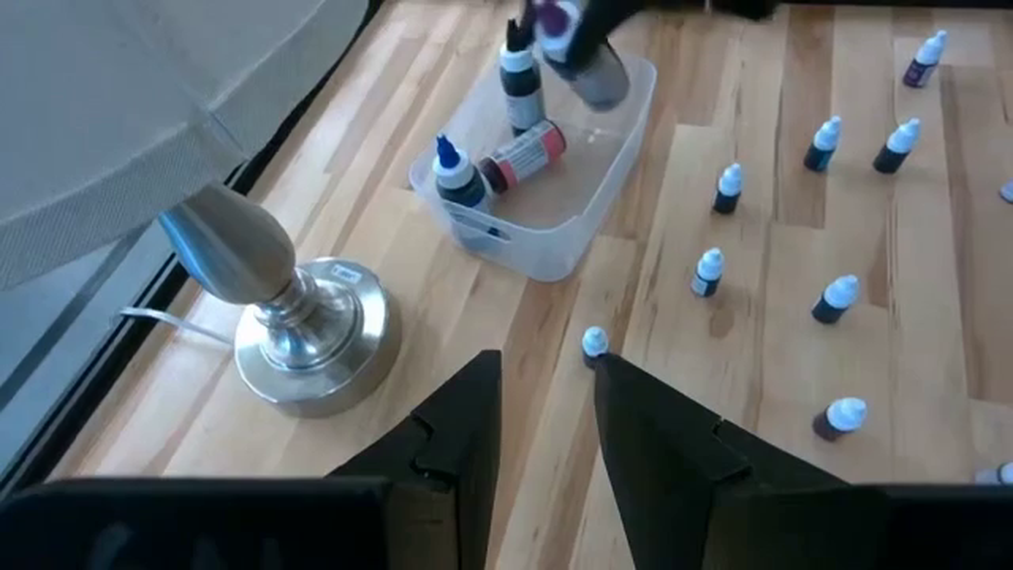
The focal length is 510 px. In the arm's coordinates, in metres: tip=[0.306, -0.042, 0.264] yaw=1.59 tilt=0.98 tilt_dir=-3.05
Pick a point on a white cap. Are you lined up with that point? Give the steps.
White cap: pixel (846, 412)
Where the gripper would land if lowered vertically: (572, 564)
Offset right in the picture ≈ 0.171 m
Offset up in the picture ≈ 0.073 m
Picture right, in the arm's axes = (cos(yaw), sin(yaw)) = (cos(1.59), sin(1.59)) = (-0.019, 1.000)
Picture up, in the arm's axes = (-sin(yaw), cos(yaw)) = (-1.000, -0.019)
Move = offset right * picture right + offset up * picture up = 0.171 * (-0.019, 1.000) + 0.073 * (-1.000, -0.019) = (-0.076, 0.170) m
Target = tip + move = (0.306, -0.042) + (-0.076, 0.170) = (0.230, 0.128) m
Distance to move = sqrt((-0.076)^2 + 0.170^2) = 0.186 m
Lined up (within 0.02 m)? 0.186 >= 0.02, so no
